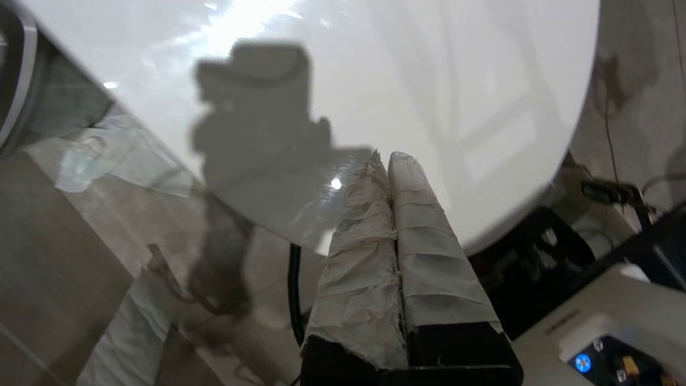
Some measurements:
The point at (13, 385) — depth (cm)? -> about 45.5cm
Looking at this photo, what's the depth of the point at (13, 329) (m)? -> about 0.491m
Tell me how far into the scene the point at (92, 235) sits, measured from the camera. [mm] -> about 730mm
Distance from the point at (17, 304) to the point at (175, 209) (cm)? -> about 28.5cm
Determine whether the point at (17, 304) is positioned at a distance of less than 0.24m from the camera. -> no
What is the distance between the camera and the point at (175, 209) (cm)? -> about 75.5cm
